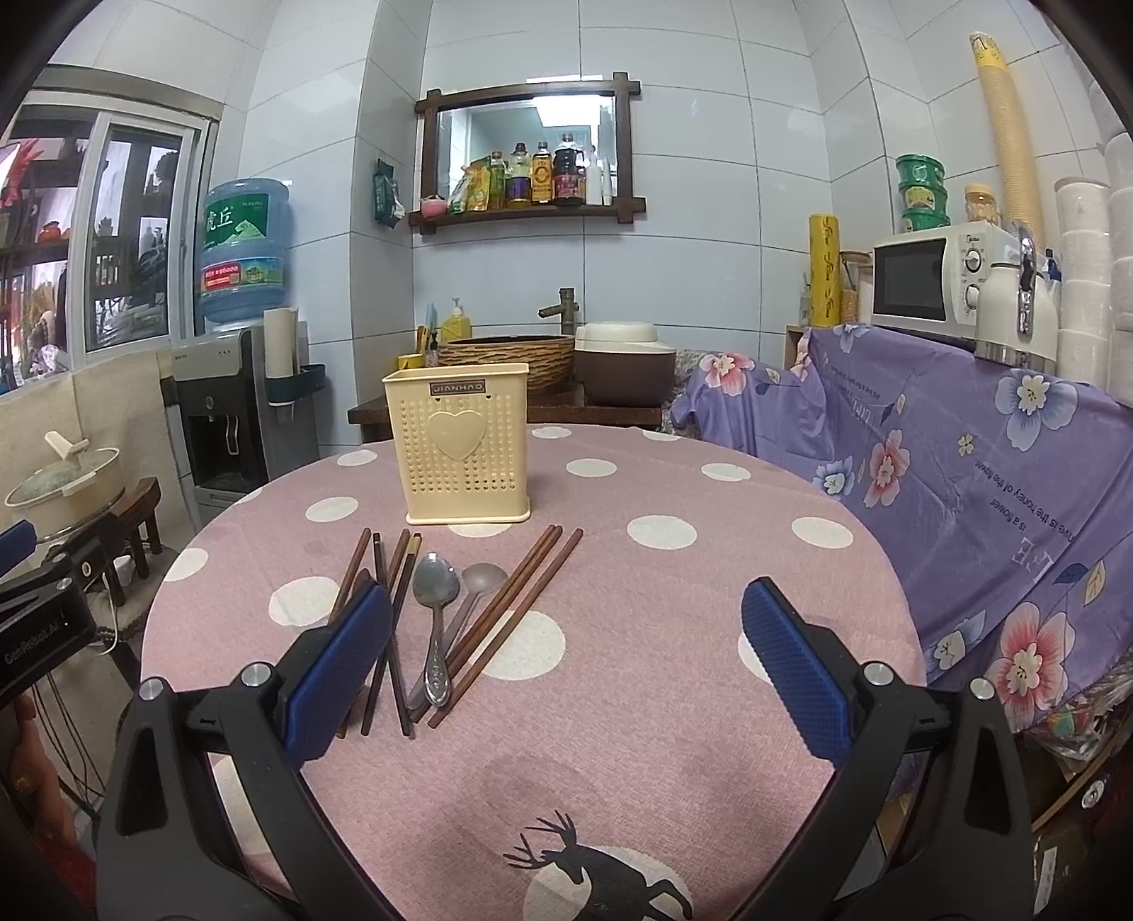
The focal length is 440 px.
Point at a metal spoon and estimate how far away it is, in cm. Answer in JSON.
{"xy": [434, 580], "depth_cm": 32.3}
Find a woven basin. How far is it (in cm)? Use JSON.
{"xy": [549, 356], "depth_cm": 104.4}
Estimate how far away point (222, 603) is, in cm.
27.9
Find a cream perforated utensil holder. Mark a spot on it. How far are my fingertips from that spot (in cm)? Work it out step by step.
Where the fingertips would meet: at (569, 578), depth ≈ 12.9 cm
Cream perforated utensil holder: at (458, 424), depth ≈ 41.4 cm
Ahead = object depth − fingertip depth = 41.4 − 12.9 = 28.5 cm
Right of the fingertips ≈ -10.5 cm
Down from the fingertips ≈ -7.0 cm
Distance = √(ahead² + right² + down²) = √(28.5² + (-10.5)² + (-7.0)²) = 31.2 cm
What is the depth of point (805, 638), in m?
0.076
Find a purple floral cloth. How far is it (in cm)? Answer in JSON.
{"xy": [926, 471], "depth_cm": 56.2}
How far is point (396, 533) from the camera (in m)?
0.423
